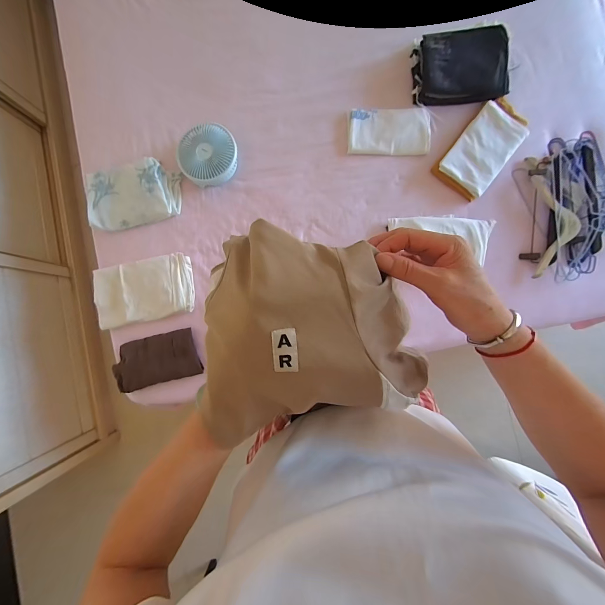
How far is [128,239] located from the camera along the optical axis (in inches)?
35.49

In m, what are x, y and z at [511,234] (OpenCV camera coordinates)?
(0.630, -0.206, 0.853)

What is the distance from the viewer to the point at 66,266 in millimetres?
1283

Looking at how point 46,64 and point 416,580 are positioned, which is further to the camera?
point 46,64

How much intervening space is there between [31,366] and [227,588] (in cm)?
128.1

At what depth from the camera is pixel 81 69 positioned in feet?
3.115

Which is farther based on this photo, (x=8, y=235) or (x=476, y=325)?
(x=8, y=235)

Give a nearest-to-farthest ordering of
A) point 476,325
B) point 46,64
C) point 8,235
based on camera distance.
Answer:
1. point 476,325
2. point 8,235
3. point 46,64

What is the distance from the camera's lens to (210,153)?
859 millimetres

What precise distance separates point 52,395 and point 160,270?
71.8 cm

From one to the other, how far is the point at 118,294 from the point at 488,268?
1129mm

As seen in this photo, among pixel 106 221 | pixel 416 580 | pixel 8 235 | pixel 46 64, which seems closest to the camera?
pixel 416 580

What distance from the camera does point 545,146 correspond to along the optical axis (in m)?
0.859

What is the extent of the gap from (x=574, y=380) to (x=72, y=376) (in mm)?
1524

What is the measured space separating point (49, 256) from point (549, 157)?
1.882 meters

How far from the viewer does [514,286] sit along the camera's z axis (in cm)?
83.9

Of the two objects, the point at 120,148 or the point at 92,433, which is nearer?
the point at 120,148

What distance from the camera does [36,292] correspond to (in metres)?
1.109

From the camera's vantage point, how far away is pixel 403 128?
0.861 m

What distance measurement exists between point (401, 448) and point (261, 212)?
78.6cm

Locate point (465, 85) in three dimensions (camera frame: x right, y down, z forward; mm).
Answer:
(490, -651, 849)

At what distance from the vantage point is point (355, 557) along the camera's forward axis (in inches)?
6.73

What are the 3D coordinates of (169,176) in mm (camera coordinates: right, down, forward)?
(-421, -399, 892)
